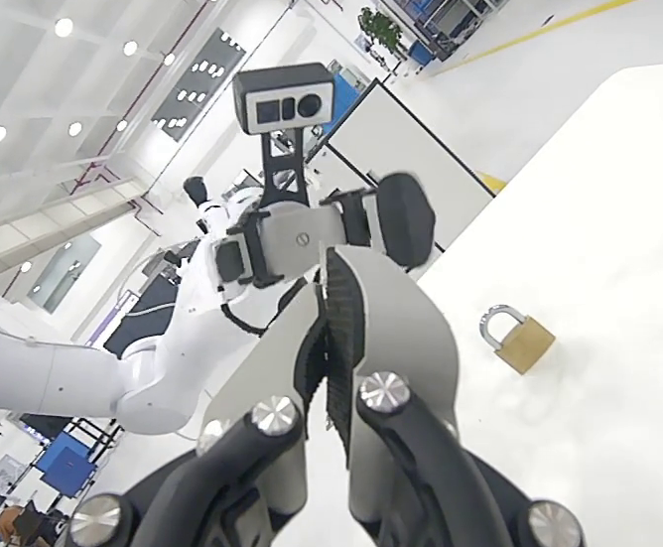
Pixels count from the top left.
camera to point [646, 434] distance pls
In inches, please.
The depth is 11.4 in.
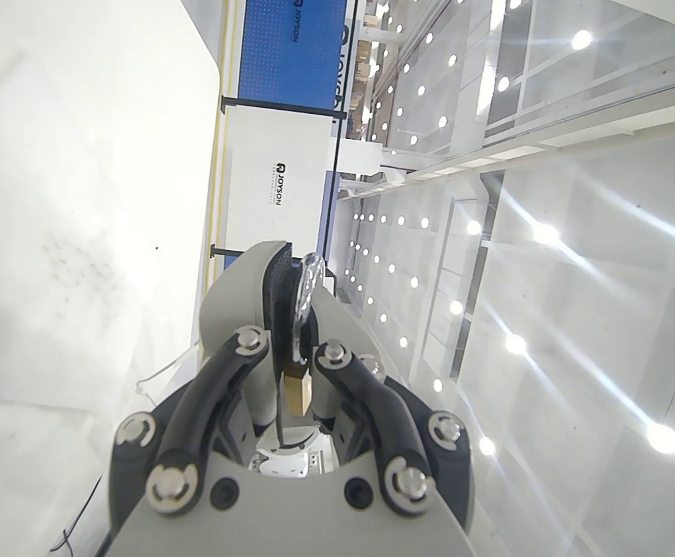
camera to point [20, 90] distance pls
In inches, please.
The depth is 6.4 in.
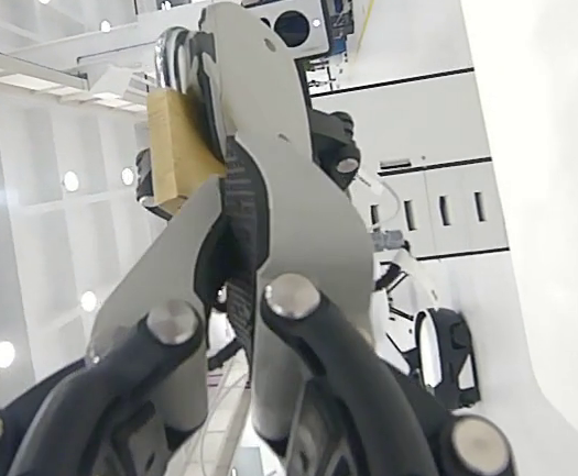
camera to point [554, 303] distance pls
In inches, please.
The depth is 20.7 in.
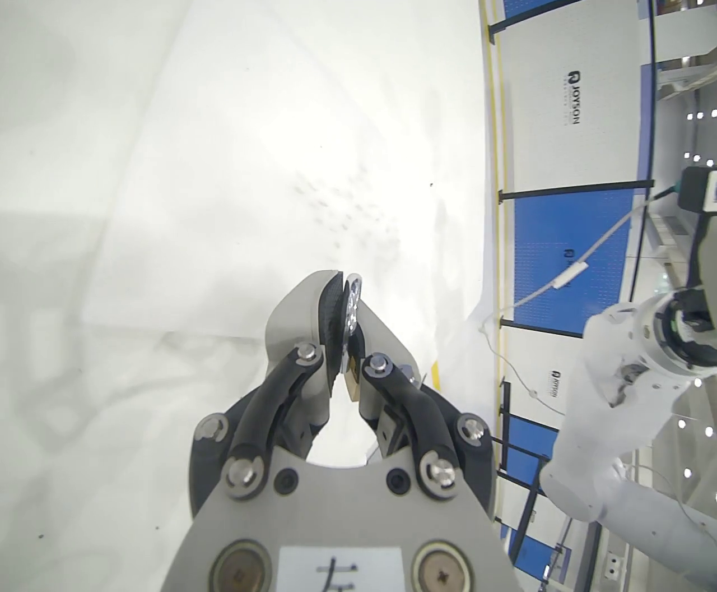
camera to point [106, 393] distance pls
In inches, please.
The depth is 5.0 in.
